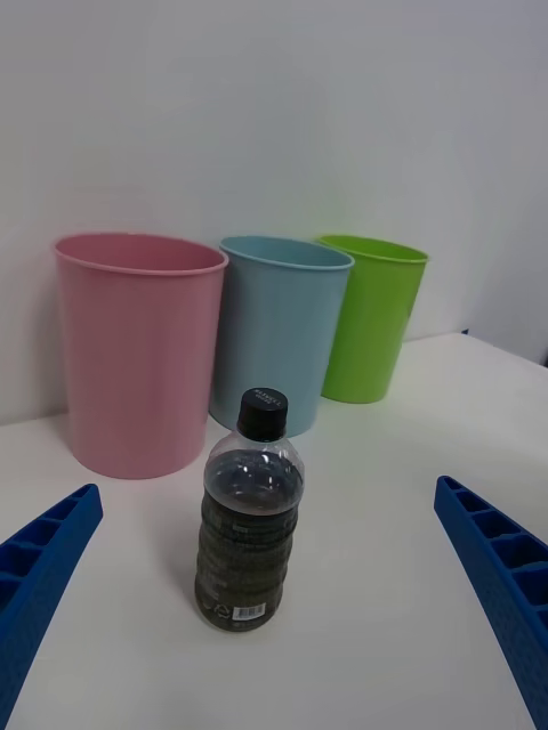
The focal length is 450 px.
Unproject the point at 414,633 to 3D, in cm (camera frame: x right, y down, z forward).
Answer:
(11.0, 20.6, 34.4)

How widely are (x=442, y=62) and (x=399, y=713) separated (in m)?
0.815

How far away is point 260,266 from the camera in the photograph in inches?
18.81

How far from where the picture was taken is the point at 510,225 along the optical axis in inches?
39.35

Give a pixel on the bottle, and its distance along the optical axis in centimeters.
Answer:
[250, 513], 28.2 centimeters

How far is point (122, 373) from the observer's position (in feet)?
1.361

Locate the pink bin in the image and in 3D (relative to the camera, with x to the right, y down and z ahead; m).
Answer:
(137, 355), at (-0.123, -0.011, 0.409)

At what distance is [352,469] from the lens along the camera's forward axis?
537mm

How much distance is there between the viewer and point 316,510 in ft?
1.523

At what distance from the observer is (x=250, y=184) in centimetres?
57.6

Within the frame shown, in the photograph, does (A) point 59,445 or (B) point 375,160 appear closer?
(A) point 59,445

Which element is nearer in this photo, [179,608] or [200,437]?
[179,608]

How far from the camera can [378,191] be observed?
71.5cm

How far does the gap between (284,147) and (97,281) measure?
340 millimetres

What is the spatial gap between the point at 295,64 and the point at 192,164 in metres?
0.181

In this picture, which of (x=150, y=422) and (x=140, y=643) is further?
(x=150, y=422)

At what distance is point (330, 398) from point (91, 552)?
0.410 meters

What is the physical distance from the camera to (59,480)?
1.485ft

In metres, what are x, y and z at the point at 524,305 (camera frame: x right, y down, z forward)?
(0.685, -0.169, 1.211)
